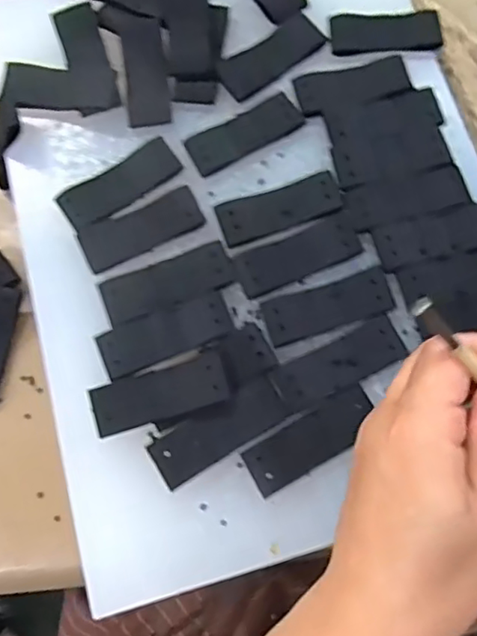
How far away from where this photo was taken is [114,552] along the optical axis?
271mm

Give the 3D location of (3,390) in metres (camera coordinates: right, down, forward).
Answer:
(-0.132, 0.041, 0.332)

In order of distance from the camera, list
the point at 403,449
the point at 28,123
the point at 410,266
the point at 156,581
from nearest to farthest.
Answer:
the point at 403,449 < the point at 156,581 < the point at 410,266 < the point at 28,123

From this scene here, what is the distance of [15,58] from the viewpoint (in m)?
0.342

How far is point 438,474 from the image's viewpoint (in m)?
0.195

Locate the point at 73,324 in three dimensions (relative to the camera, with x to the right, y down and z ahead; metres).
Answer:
(-0.084, 0.003, 0.299)

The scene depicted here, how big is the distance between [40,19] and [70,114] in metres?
0.064

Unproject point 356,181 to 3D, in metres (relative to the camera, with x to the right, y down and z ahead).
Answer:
(0.064, -0.074, 0.309)

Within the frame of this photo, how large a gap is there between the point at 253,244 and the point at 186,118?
8.8cm

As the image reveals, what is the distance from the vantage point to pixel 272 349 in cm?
29.1

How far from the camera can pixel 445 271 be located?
29.7 centimetres

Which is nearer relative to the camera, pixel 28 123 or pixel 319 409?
pixel 319 409

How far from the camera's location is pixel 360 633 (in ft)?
0.653

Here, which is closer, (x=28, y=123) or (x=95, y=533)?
(x=95, y=533)

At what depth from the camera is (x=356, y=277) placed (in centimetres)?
29.7

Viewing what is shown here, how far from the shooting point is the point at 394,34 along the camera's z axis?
13.31 inches

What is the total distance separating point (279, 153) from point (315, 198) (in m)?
0.036

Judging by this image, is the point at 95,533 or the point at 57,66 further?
the point at 57,66

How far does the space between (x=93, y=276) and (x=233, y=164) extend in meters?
0.099

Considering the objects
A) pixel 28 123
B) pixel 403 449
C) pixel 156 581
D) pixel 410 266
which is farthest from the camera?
pixel 28 123

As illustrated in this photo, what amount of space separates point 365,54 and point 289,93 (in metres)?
0.053

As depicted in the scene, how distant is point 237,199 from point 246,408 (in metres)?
0.115

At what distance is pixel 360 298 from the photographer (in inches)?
11.58
